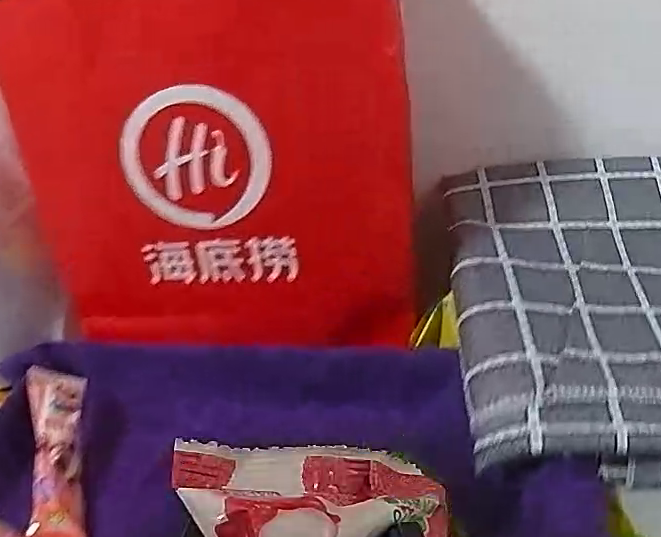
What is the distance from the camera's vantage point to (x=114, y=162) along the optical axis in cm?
33.2

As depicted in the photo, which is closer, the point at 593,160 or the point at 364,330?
the point at 364,330

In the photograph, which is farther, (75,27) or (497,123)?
(497,123)

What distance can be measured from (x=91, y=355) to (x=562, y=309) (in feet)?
0.971

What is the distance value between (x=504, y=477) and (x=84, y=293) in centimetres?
28.4

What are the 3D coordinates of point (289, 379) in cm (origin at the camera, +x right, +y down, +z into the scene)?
(-2.4, 6.6, 36.1)

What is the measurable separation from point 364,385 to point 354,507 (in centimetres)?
24.5

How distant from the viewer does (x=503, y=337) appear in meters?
0.313

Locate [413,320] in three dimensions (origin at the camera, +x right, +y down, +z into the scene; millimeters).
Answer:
(51, 31, 373)

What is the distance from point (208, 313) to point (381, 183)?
0.136 metres

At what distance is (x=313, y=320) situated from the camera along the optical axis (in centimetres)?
36.8

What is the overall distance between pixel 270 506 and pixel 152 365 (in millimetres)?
290

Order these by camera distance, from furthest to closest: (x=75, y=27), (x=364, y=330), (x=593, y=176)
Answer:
1. (x=593, y=176)
2. (x=364, y=330)
3. (x=75, y=27)

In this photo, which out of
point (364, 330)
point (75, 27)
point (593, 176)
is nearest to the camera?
point (75, 27)

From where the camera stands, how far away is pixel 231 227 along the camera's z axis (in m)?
0.345

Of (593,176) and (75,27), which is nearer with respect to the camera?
(75,27)

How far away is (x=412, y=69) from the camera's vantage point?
15.90 inches

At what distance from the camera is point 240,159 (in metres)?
0.323

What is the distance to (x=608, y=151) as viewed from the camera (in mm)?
413

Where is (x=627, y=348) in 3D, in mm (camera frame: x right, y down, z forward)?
(160, 38, 303)

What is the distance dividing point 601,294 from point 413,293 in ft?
0.371

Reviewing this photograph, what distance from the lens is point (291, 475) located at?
0.114 metres

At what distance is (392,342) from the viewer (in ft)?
1.219
